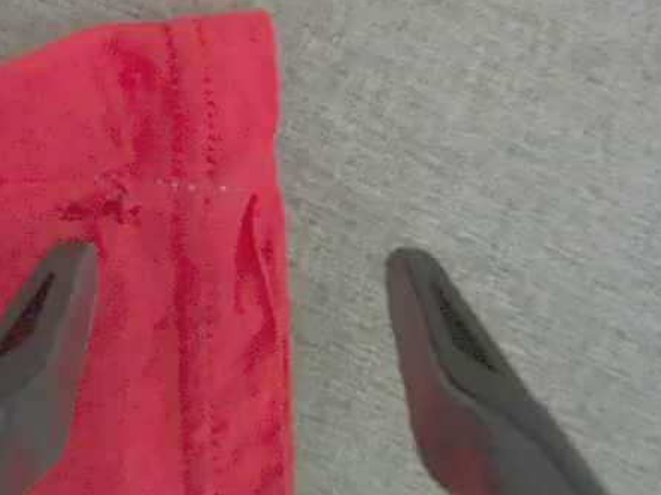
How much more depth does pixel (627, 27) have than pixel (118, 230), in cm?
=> Around 3.4 cm.
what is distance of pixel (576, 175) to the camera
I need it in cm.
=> Around 14.8 cm.
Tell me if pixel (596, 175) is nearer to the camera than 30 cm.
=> Yes.
